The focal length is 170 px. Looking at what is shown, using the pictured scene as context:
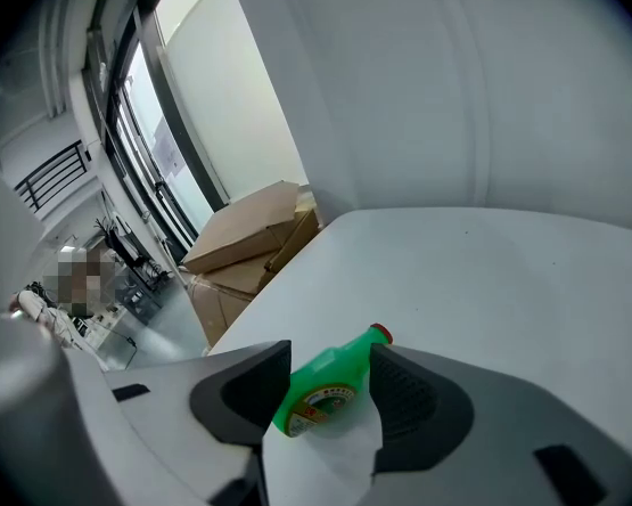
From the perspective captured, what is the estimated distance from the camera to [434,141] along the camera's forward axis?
245 mm

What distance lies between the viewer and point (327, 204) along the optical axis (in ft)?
1.36

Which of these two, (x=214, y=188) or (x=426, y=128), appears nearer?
(x=426, y=128)

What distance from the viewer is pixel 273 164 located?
0.80m

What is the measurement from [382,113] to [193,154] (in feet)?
3.92

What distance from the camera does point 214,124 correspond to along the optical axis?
776 mm

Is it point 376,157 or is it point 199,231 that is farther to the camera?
point 199,231

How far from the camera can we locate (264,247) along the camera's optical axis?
31.9 cm

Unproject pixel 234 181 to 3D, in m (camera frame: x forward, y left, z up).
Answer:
(0.998, 0.516, 0.447)

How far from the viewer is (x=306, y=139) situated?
33.3 centimetres

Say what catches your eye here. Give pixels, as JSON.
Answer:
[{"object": "small green bottle", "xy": [326, 391]}, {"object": "white table", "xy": [506, 284]}]

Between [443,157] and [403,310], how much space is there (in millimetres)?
304

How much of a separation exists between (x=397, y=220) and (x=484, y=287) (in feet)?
0.56

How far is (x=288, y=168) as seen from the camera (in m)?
0.78

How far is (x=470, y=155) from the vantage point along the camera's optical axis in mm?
224

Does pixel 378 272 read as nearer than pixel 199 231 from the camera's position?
Yes

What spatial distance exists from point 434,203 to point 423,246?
0.19 metres

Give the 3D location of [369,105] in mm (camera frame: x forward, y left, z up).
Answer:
(255, -93, 275)
